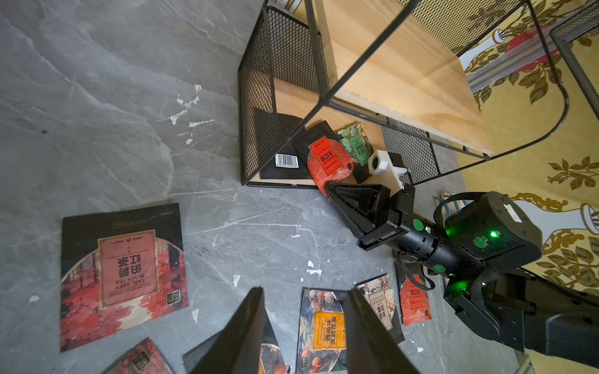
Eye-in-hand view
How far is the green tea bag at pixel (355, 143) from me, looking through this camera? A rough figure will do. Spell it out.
three hundred sixty millimetres

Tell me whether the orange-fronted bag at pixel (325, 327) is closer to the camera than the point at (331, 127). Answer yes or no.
yes

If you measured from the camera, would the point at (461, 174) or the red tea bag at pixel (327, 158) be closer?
the red tea bag at pixel (327, 158)

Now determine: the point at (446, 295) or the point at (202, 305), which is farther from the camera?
the point at (446, 295)

